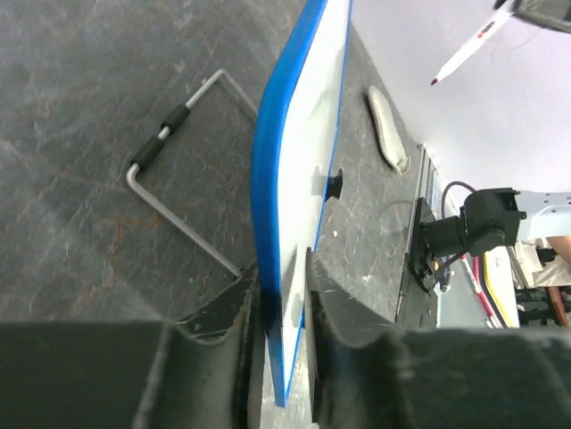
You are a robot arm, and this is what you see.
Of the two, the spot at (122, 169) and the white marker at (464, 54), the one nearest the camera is the spot at (122, 169).
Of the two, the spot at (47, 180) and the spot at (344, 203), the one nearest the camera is the spot at (47, 180).
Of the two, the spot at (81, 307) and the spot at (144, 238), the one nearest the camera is the spot at (81, 307).
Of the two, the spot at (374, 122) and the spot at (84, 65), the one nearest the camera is the spot at (84, 65).
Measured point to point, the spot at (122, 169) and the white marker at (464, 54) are 25.8 cm apart.
